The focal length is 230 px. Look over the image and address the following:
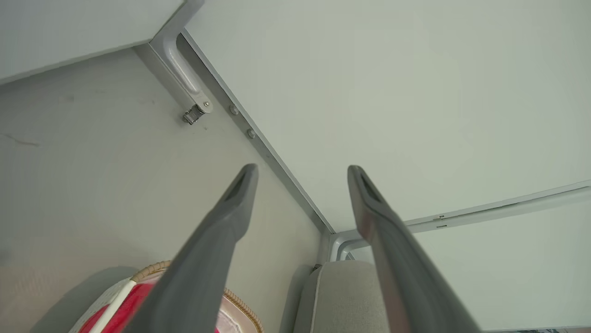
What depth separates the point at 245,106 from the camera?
0.710m

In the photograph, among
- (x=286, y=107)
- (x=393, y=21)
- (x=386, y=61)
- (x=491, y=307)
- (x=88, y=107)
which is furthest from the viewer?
(x=491, y=307)

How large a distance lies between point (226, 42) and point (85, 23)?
343 millimetres

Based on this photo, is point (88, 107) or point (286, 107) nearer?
point (88, 107)

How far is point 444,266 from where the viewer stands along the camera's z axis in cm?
93.3

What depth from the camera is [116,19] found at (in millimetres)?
351

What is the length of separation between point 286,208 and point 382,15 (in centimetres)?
67.9

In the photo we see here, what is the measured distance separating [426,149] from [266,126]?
49.2 centimetres

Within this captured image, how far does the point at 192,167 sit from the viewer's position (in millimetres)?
586

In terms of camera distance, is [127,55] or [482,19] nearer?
[482,19]

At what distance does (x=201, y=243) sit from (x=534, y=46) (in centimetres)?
69.8

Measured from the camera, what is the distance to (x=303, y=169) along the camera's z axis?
2.665 feet

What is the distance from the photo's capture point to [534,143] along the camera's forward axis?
56.4 cm

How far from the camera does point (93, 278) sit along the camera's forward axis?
0.356 m

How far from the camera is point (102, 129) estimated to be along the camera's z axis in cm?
44.0

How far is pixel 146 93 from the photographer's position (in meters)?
0.543

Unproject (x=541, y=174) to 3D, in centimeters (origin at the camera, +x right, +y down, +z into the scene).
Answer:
(70.0, 4.7, 61.2)

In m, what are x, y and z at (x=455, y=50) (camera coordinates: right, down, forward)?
(0.353, -0.238, 0.491)

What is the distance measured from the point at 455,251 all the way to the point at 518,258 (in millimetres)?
225

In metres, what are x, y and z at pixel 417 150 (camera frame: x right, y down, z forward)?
(0.359, -0.022, 0.667)

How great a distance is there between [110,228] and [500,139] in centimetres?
91.9

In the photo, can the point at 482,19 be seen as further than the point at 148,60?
No

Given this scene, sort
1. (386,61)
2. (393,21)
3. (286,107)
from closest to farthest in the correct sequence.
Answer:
(393,21), (386,61), (286,107)
